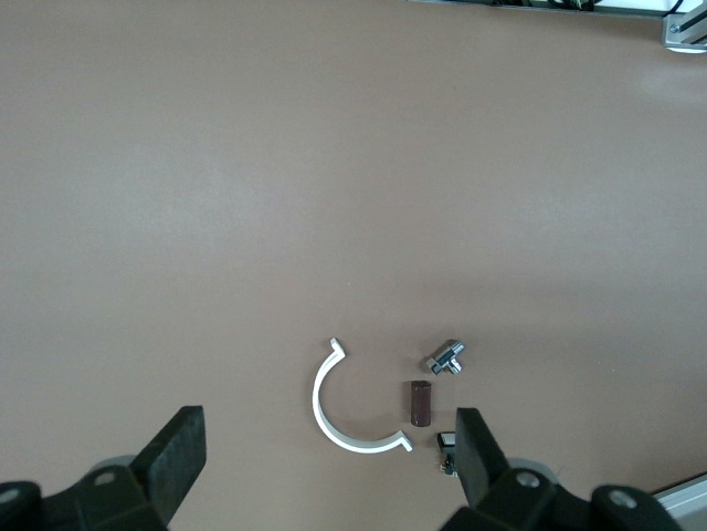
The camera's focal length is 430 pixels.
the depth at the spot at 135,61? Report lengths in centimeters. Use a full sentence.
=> The z-distance from the camera to the spot at 135,61 is 59.1 centimeters.
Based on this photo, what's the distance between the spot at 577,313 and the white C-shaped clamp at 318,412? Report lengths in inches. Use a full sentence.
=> The 3D distance between the spot at 577,313 and the white C-shaped clamp at 318,412 comes to 16.3 inches.
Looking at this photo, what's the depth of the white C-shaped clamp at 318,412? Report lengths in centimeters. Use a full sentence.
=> The camera is separated from the white C-shaped clamp at 318,412 by 62.5 centimeters.
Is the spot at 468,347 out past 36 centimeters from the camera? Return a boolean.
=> true
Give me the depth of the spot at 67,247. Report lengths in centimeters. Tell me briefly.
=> The spot at 67,247 is at a depth of 60.7 centimeters.
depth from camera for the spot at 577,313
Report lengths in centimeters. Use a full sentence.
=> Along the camera's viewing axis, the spot at 577,313 is 64.4 centimeters out.
